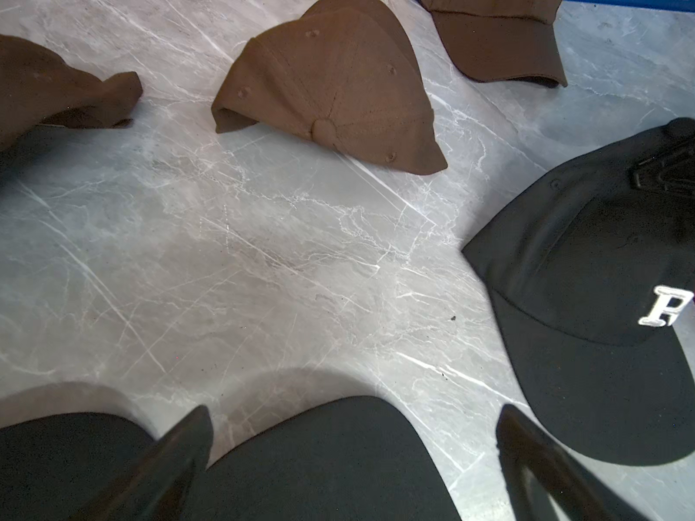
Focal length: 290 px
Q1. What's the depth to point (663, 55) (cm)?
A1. 40.8 cm

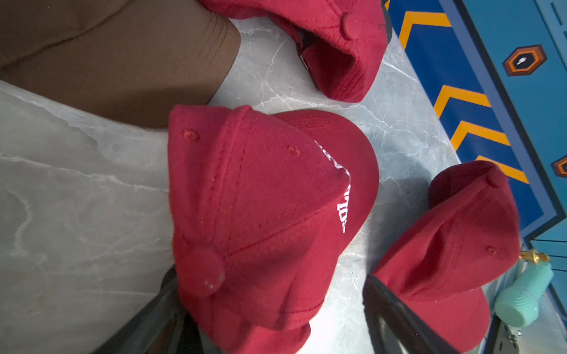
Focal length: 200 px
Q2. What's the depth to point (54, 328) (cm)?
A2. 12.4 cm

